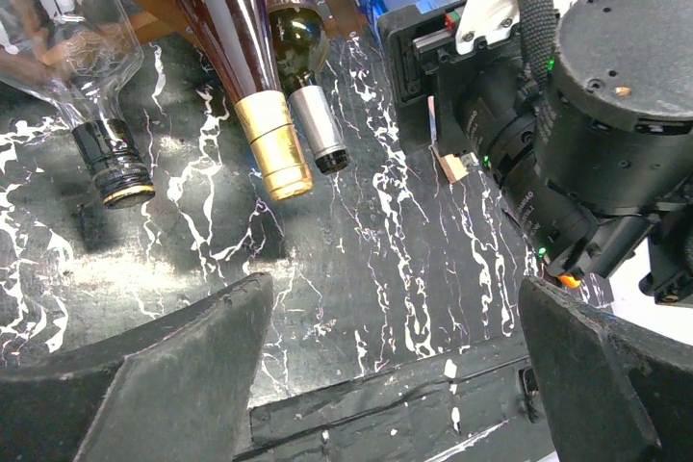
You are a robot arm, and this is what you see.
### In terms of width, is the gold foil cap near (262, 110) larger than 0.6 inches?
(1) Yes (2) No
1

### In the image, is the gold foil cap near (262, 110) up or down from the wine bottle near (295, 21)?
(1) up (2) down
2

